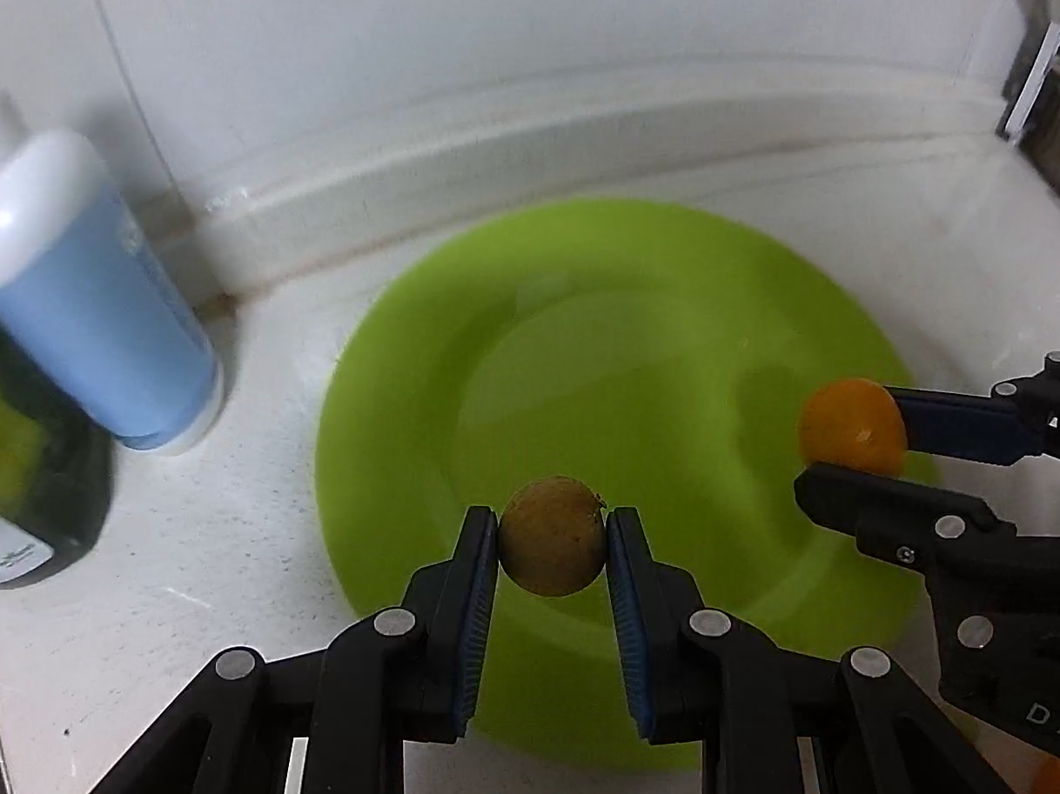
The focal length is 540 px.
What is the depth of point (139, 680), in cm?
12.9
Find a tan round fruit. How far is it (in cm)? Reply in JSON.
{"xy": [549, 528], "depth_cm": 11.1}
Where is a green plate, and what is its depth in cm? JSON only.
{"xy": [641, 351], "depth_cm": 20.3}
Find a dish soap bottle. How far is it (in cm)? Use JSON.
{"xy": [114, 343], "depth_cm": 12.8}
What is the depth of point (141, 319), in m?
0.135
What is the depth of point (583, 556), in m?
0.110
